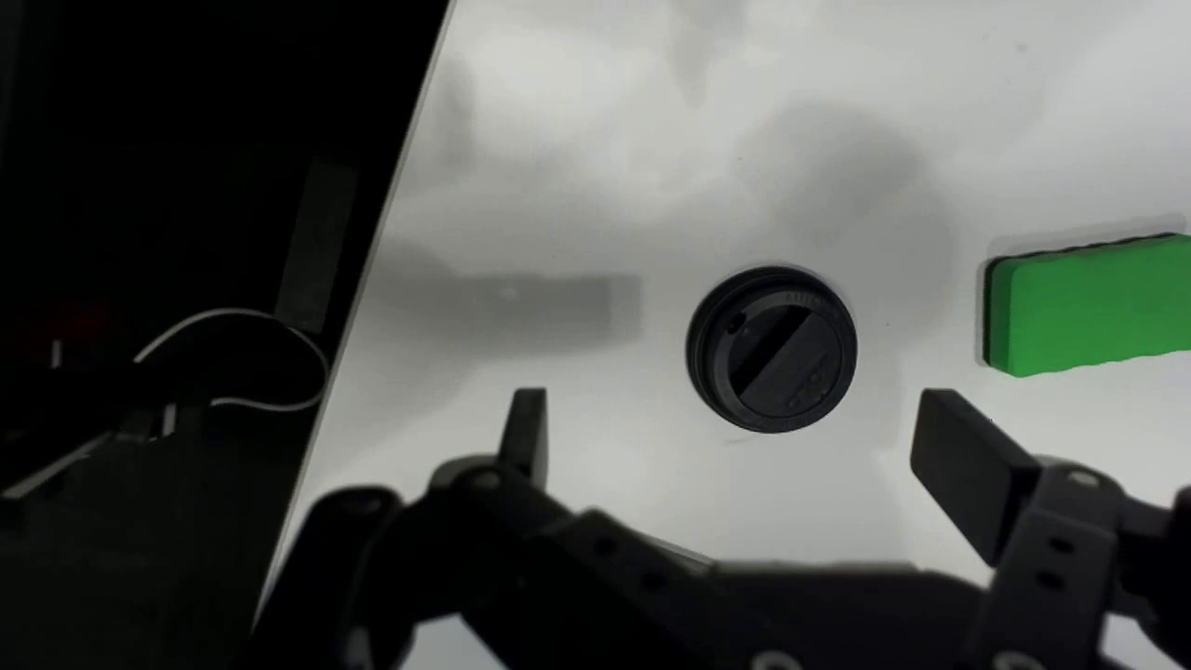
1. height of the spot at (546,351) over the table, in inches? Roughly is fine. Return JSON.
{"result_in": 0}
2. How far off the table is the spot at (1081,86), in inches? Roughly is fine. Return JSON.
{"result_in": 0}
